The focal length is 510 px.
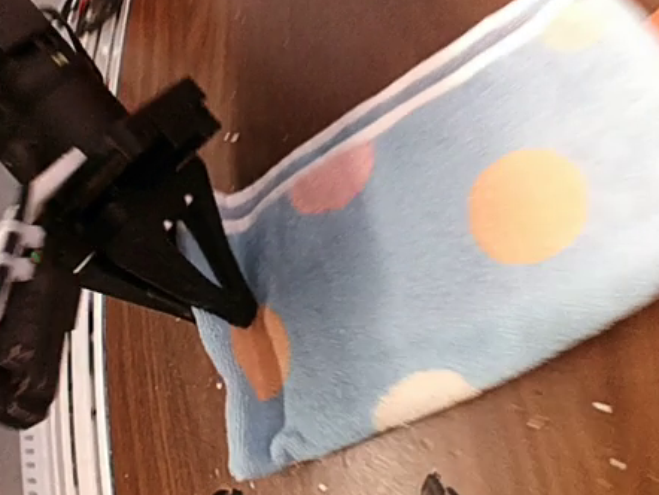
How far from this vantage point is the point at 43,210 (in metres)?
0.153

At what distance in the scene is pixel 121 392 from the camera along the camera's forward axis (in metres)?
0.286

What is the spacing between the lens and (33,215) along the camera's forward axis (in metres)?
0.148

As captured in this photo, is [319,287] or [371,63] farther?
[371,63]

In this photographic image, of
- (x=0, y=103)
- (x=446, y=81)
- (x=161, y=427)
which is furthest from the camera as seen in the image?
(x=161, y=427)

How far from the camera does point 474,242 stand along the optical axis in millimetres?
184

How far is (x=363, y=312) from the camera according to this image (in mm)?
204

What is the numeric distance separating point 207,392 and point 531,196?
182 mm

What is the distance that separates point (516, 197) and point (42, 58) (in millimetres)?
191

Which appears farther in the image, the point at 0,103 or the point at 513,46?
the point at 513,46

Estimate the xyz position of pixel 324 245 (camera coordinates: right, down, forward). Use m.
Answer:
(-0.002, -0.001, 0.223)

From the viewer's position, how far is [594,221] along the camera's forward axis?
6.30 inches

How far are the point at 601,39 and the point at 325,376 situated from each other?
181mm

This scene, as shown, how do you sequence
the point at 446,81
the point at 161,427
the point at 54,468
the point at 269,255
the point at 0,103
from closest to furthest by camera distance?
the point at 0,103, the point at 446,81, the point at 269,255, the point at 161,427, the point at 54,468

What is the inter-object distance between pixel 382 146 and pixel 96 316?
224 millimetres

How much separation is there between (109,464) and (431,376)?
0.718ft

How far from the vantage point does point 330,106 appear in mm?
253

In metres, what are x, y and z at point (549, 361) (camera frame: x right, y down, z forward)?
(0.081, 0.042, 0.171)

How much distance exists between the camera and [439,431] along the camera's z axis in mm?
185

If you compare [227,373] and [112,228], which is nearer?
[112,228]

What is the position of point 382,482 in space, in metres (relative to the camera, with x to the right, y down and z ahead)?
(0.022, 0.096, 0.191)

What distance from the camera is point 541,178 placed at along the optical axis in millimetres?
175

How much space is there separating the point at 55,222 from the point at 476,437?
6.73 inches
